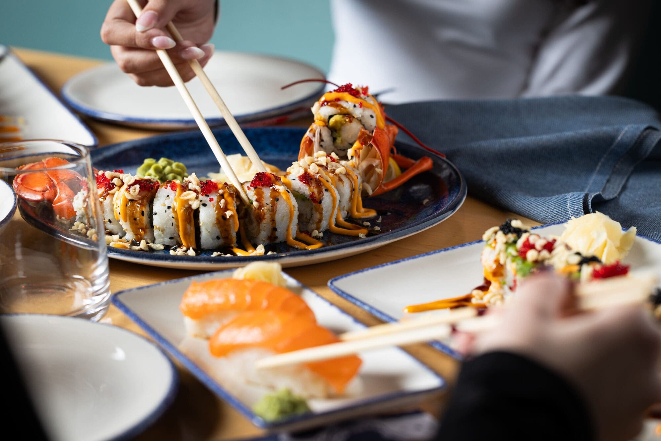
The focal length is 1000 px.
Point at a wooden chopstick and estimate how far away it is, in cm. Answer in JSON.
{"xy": [464, 322], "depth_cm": 46.3}
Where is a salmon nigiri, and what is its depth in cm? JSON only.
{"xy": [279, 340], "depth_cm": 49.0}
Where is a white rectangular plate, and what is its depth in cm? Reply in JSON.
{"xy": [194, 355], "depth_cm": 52.2}
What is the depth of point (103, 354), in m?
0.512
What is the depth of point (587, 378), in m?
0.434
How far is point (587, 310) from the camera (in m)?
0.448
